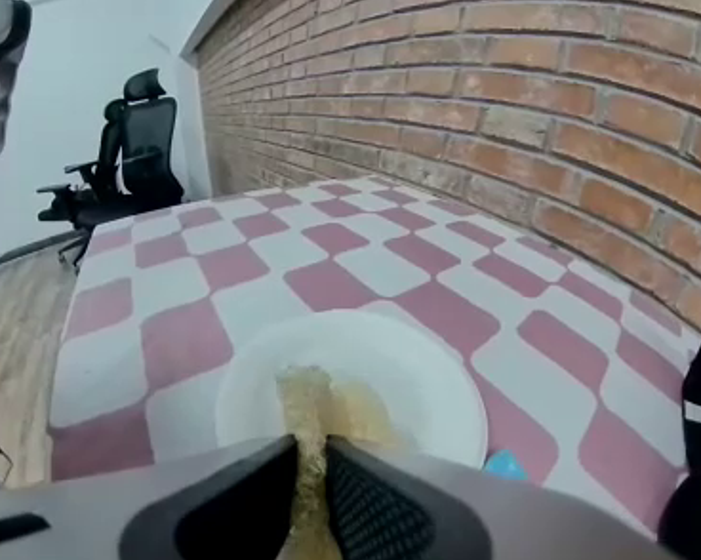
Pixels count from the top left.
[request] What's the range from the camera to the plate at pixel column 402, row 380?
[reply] 184mm.
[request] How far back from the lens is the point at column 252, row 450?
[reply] 86mm.
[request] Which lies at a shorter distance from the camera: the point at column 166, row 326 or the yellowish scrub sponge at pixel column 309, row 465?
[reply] The yellowish scrub sponge at pixel column 309, row 465.
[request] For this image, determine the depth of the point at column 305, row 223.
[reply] 407mm.
